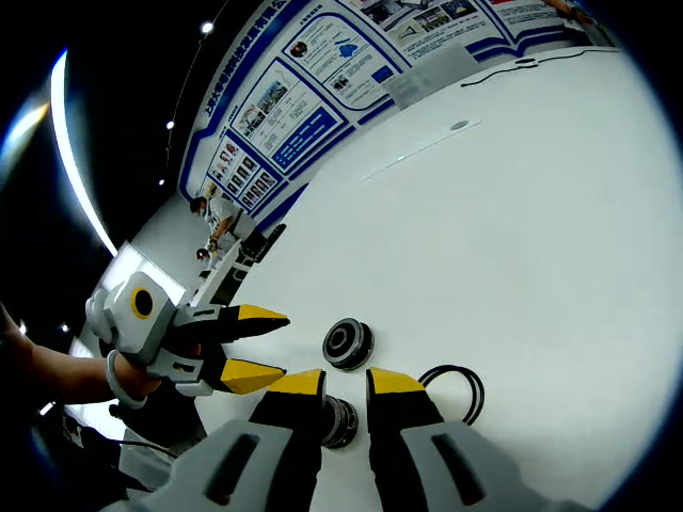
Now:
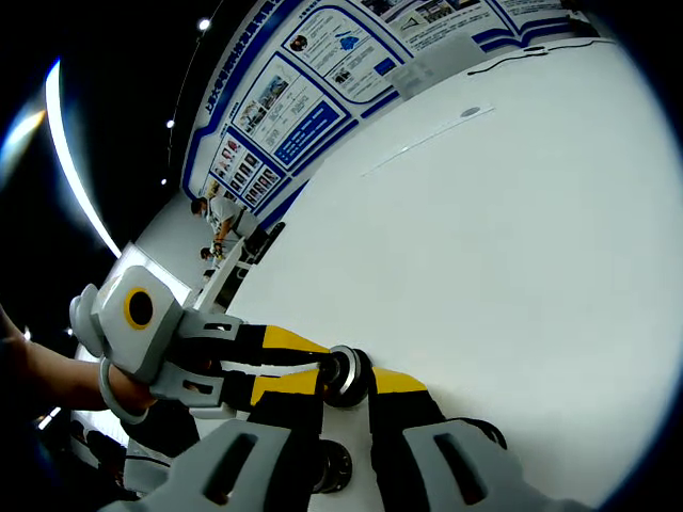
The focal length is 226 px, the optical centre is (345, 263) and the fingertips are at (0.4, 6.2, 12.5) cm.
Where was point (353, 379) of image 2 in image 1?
[356, 346]
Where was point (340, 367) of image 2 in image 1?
[346, 335]
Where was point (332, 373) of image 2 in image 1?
[337, 341]
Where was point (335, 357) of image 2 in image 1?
[342, 327]
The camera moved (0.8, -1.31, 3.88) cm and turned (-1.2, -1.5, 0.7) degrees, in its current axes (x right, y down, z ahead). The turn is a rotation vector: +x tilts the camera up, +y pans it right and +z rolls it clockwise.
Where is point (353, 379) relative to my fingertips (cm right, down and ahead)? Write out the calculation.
Same point in image 1: (356, 346)
Lens distortion: too large to triangulate
Depth by eye ≈ 12.3 cm
Right of the camera ≈ 0.4 cm
Down from the camera ≈ 6.9 cm
Offset = (right, down, depth) - fingertips = (0.4, 6.9, 12.3) - (0.4, 6.2, 12.5) = (0.0, 0.7, -0.2) cm
If I closed now, would that point be between the fingertips? yes
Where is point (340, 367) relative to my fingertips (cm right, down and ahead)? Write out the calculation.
Same point in image 1: (346, 335)
Lens distortion: too large to triangulate
Depth by eye ≈ 13.3 cm
Right of the camera ≈ -0.3 cm
Down from the camera ≈ 6.6 cm
Offset = (right, down, depth) - fingertips = (-0.3, 6.6, 13.3) - (0.4, 6.2, 12.5) = (-0.7, 0.4, 0.8) cm
If I closed now, would that point be between the fingertips? maybe
